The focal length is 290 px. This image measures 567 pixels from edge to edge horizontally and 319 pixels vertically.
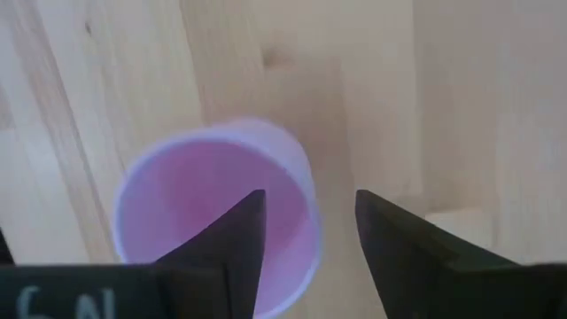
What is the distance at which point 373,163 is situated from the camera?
200 mm

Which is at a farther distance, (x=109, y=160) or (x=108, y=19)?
(x=109, y=160)

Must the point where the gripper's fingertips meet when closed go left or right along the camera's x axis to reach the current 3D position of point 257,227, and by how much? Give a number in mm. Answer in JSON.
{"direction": "left", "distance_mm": 19}

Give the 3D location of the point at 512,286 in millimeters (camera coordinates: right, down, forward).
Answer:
(35, 19, 43)

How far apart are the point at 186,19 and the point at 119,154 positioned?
0.351 feet

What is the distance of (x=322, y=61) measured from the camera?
0.187 m

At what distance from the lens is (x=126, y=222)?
0.378 ft

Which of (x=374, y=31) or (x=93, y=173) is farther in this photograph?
(x=93, y=173)

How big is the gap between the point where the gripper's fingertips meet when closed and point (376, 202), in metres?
0.024

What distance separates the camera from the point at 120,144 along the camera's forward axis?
0.208 meters

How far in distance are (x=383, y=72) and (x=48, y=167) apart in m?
0.251

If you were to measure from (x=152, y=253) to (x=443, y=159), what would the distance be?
7.32 inches

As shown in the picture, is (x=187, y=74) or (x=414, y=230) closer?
(x=414, y=230)

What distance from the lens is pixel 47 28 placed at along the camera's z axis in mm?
193

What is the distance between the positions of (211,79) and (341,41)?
89 millimetres

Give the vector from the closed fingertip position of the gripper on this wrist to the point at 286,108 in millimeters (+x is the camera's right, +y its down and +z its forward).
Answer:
(-8, -52, 86)

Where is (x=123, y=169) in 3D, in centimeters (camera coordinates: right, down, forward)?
(-11.8, 0.8, 21.2)

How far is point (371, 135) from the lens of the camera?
196mm

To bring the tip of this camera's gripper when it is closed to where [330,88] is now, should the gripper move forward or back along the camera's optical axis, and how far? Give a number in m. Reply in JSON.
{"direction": "forward", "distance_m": 0.082}

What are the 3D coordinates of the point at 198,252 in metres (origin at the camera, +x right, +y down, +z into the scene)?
(-0.018, 0.020, 0.062)

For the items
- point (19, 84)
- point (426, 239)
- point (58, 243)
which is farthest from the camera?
point (58, 243)

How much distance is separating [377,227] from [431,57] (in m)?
0.146

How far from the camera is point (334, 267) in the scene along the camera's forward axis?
0.721 feet

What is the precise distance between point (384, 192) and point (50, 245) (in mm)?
264

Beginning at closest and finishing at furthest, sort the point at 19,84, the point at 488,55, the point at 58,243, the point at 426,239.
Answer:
the point at 426,239, the point at 488,55, the point at 19,84, the point at 58,243

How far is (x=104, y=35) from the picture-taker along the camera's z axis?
0.191 m

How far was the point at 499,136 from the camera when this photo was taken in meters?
0.192
